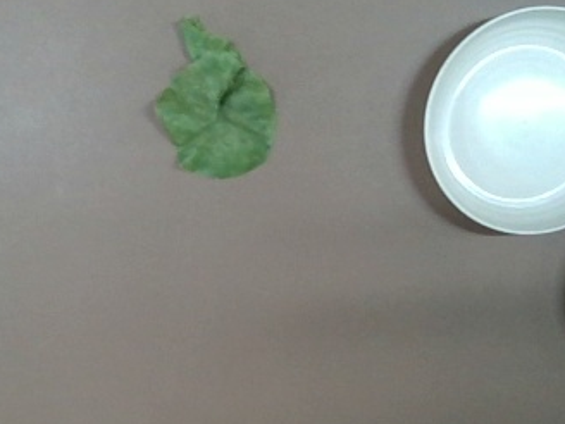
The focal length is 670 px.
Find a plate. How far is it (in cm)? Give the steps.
Position in the image: (538, 107)
Edges: (536, 7), (536, 231)
Span in the image = 231 - 7 = 224 px
Physical span ≈ 19.6 cm
Distance = focal length × physical span / span in the image = 670 × 19.6 / 224 = 58.6 cm
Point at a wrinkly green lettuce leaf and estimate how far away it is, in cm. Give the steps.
Position in the image: (216, 111)
Edges: (198, 173), (236, 50)
Span in the image = √((236 - 198)² + (173 - 50)²) = 129 px
Physical span ≈ 11.4 cm
Distance = focal length × physical span / span in the image = 670 × 11.4 / 129 = 59.2 cm
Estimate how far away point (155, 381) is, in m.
0.652
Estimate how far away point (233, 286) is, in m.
0.637
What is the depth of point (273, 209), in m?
0.624
